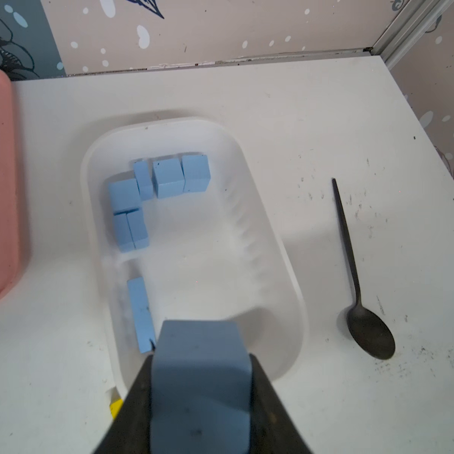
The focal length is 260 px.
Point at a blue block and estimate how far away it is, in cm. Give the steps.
Location: (202, 363)
Endpoints: (151, 387), (251, 387)
Span in pixels = 251 - 151 = 100 px
Actual span ≈ 3.0 cm
Distance = focal length · actual span / span in pixels = 260 · 3.0 / 100 = 7.8 cm
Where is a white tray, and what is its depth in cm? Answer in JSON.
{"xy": [214, 268], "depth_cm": 28.4}
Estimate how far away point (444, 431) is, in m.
0.27
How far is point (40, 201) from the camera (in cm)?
27.8
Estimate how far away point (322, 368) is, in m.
0.27
